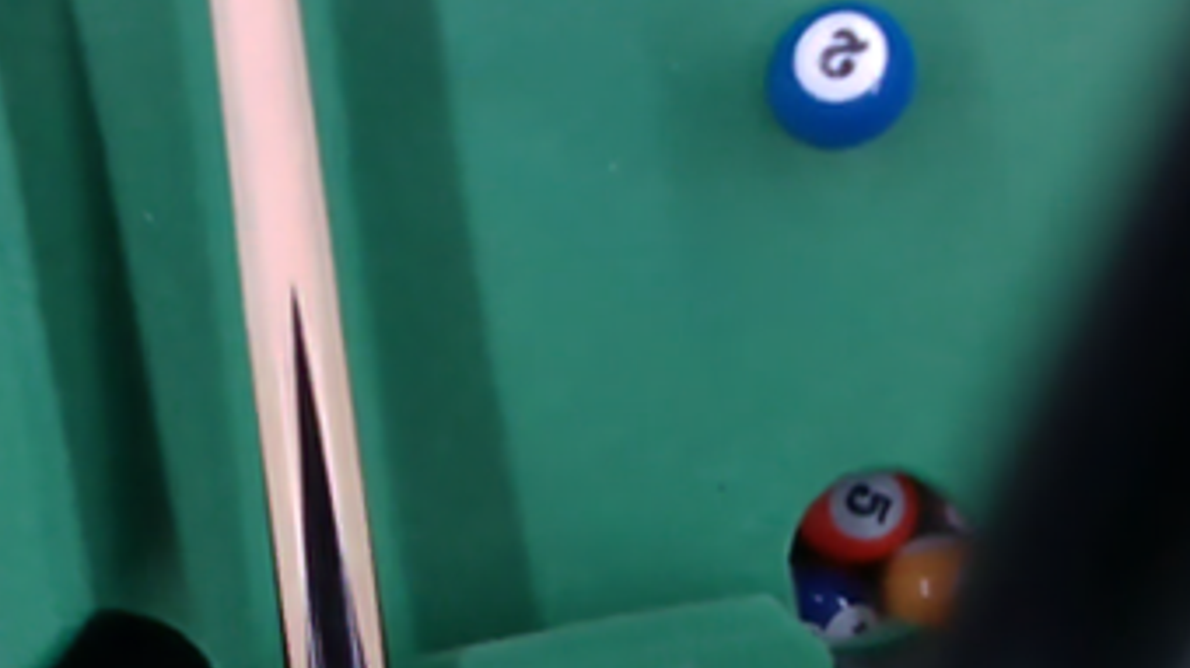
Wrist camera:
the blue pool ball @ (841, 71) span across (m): 0.024
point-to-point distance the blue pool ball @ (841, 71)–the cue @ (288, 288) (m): 0.101
